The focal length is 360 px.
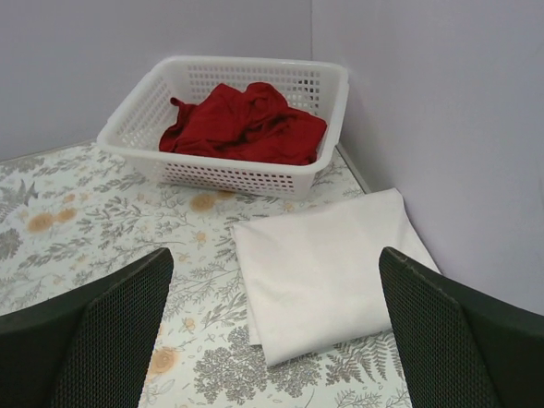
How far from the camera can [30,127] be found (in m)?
0.696

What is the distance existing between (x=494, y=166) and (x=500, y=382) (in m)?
0.320

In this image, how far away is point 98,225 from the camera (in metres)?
0.566

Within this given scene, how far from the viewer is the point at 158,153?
501 millimetres

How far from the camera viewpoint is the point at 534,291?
324 millimetres

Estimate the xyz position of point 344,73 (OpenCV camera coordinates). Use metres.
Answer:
(0.116, -0.210, 0.583)

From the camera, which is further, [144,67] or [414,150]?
[144,67]

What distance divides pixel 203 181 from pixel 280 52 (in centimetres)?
33.4

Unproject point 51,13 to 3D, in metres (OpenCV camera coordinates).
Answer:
(-0.348, -0.301, 0.576)

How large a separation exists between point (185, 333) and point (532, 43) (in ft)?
1.460

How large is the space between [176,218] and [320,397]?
0.325 meters

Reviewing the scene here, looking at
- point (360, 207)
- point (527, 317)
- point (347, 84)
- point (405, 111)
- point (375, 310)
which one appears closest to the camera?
point (527, 317)

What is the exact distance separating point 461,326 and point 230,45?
2.289ft

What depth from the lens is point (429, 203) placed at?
0.454 metres

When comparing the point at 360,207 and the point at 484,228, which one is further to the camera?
the point at 360,207

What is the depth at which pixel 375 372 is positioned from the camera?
39.2cm

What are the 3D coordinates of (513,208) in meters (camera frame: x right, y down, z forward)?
(0.219, 0.004, 0.323)

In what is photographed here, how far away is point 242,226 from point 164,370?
0.650 ft

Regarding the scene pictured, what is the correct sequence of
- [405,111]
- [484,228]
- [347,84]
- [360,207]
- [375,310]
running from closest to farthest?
[484,228] < [375,310] < [405,111] < [360,207] < [347,84]

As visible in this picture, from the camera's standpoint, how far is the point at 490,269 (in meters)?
0.373

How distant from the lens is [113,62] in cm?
65.2

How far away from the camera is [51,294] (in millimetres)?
493

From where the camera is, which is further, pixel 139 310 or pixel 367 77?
pixel 367 77
